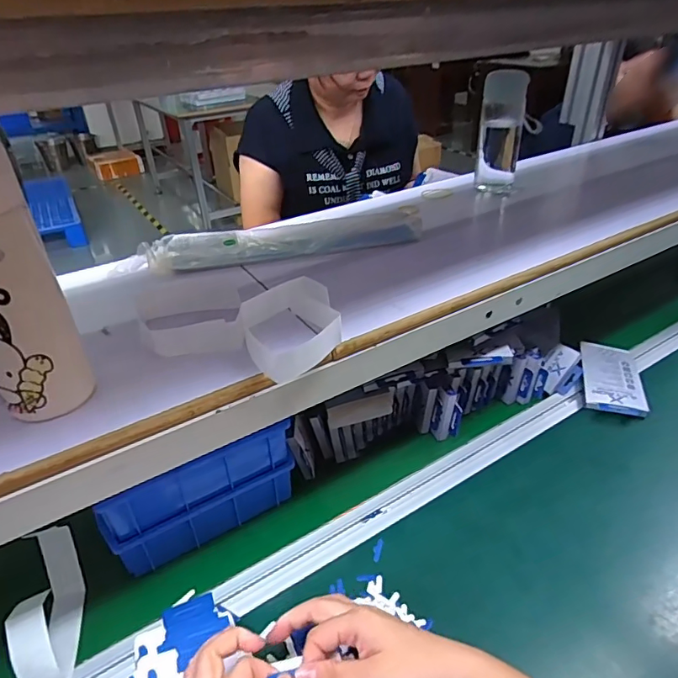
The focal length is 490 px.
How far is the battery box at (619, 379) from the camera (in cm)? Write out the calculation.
Endpoints: (614, 348), (614, 413)
Physical size ≈ 9.6 cm
Apparent size = 413 - 348 = 65 px
Depth = focal length * physical size / apparent size = 490 * 9.6 / 65 = 72.4 cm
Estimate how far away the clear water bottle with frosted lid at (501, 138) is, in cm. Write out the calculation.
Endpoints: (508, 68), (492, 192)
Physical size ≈ 18.0 cm
Apparent size = sqrt((508 - 492)^2 + (192 - 68)^2) = 125 px
Depth = focal length * physical size / apparent size = 490 * 18.0 / 125 = 70.6 cm
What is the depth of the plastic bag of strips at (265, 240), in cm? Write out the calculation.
Endpoints: (143, 258), (421, 226)
Physical size ≈ 34.7 cm
Apparent size = sqrt((421 - 143)^2 + (258 - 226)^2) = 280 px
Depth = focal length * physical size / apparent size = 490 * 34.7 / 280 = 60.7 cm
